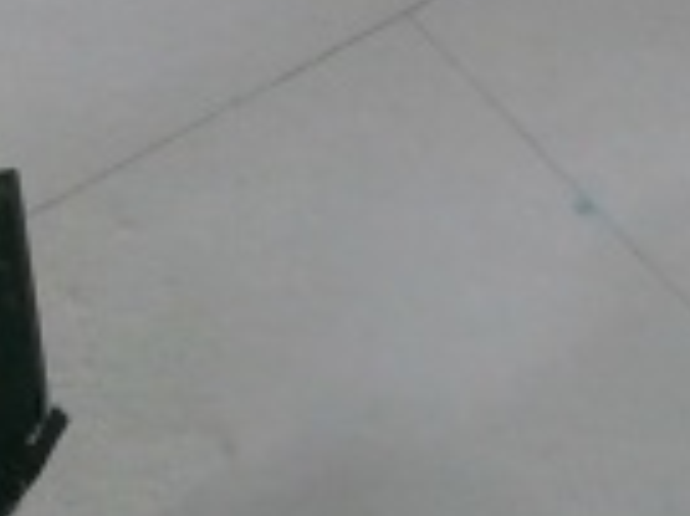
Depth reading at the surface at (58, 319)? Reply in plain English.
The range from the camera to the surface at (58, 319) is 5.8 inches.
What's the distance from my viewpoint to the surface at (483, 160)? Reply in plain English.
The z-distance from the camera to the surface at (483, 160) is 6.4 inches.
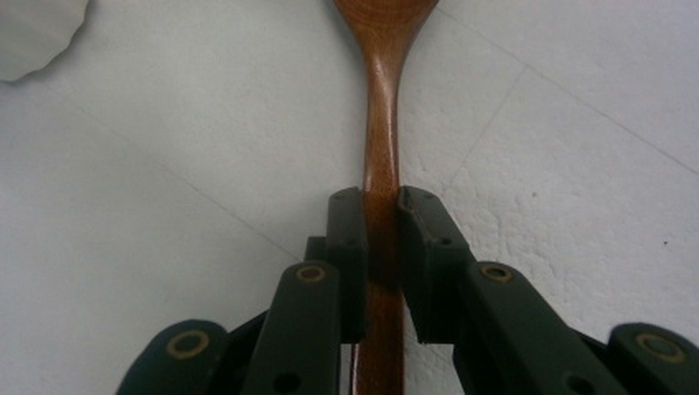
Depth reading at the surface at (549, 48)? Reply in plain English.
The range from the camera to the surface at (549, 48) is 4.5 inches.
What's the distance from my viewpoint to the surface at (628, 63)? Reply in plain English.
The z-distance from the camera to the surface at (628, 63) is 4.5 inches.
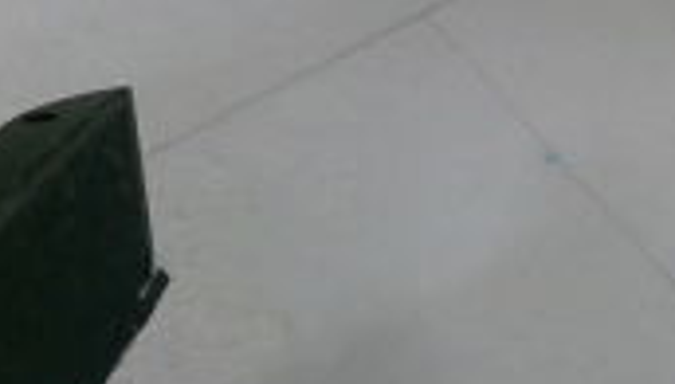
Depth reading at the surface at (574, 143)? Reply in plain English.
The range from the camera to the surface at (574, 143) is 6.6 inches.
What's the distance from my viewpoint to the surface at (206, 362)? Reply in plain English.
The z-distance from the camera to the surface at (206, 362) is 5.7 inches.
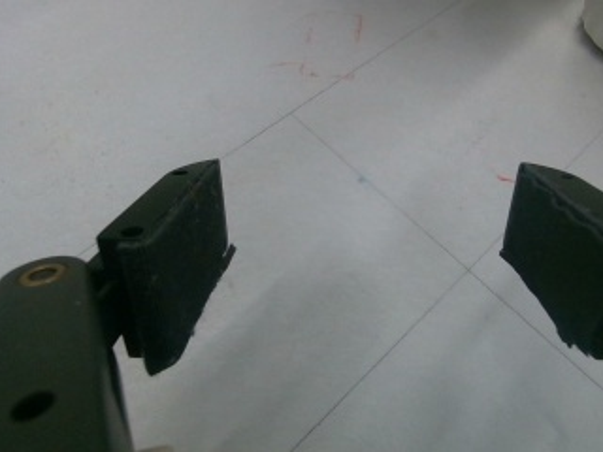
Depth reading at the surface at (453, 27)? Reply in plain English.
The range from the camera to the surface at (453, 27) is 7.3 inches.
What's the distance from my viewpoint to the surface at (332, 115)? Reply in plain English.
The z-distance from the camera to the surface at (332, 115) is 6.6 inches.
